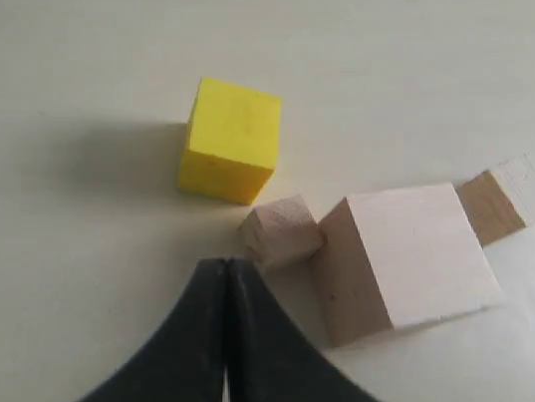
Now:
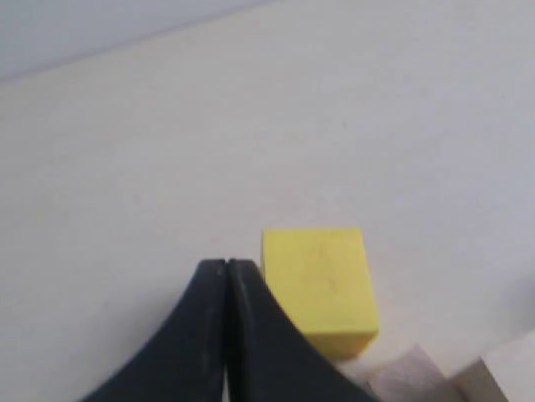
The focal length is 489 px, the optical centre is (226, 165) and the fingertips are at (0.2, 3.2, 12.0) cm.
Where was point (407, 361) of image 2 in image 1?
[288, 203]
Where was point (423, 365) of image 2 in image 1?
[300, 208]
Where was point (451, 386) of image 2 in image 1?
[317, 227]
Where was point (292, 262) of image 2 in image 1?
[219, 107]
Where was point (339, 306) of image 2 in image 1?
[247, 145]
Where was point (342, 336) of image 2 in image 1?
[243, 169]
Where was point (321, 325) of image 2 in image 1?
[227, 154]
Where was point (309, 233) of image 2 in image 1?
[239, 91]
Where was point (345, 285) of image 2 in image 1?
[256, 133]
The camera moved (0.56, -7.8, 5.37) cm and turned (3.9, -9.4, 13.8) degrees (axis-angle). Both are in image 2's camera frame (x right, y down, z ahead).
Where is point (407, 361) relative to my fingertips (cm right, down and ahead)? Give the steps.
Match in image 1: (288, 203)
Lens distortion: small
With the camera's turn undone = (288, 203) rotated by (-3.9, 9.4, -13.8) degrees = (384, 212)
Parallax in y = 212 − 361 = -149 px
Pixels from centre = 212 − 165 = 47 px
Depth = (focal length × move down − pixels from centre × move ahead) ÷ parallax = (489 × (-7.8) − 47 × 5.37) ÷ (-149) = (-3814.2 − 252.39) ÷ (-149) = -4066.59 ÷ (-149) = 27.3 cm
Right of the camera = (x − centre x) × depth ÷ focal length = (407 − 226) × 27.3 ÷ 489 = 10.1 cm
Down from the camera = (y − centre y) × depth ÷ focal length = (361 − 165) × 27.3 ÷ 489 = 10.9 cm
Offset = (right, down, depth) − fingertips = (10.1, 10.9, 27.3) − (0.2, 3.2, 12.0) = (9.9, 7.7, 15.3) cm
Between the fingers? no
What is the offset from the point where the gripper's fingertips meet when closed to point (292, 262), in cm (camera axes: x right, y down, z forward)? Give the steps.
Match in image 1: (219, 107)
Lens distortion: small
With the camera's turn undone = (219, 107) rotated by (-3.9, 9.4, -13.8) degrees = (289, 134)
Parallax in y = 134 − 262 = -128 px
Pixels from centre = 134 − 165 = -31 px
Depth = (focal length × move down − pixels from centre × move ahead) ÷ parallax = (489 × (-7.8) − (-31) × 5.37) ÷ (-128) = (-3814.2 − (-166.47)) ÷ (-128) = -3647.73 ÷ (-128) = 28.5 cm
Right of the camera = (x − centre x) × depth ÷ focal length = (292 − 226) × 28.5 ÷ 489 = 3.8 cm
Down from the camera = (y − centre y) × depth ÷ focal length = (262 − 165) × 28.5 ÷ 489 = 5.7 cm
Offset = (right, down, depth) − fingertips = (3.8, 5.7, 28.5) − (0.2, 3.2, 12.0) = (3.6, 2.5, 16.5) cm
Between the fingers? no
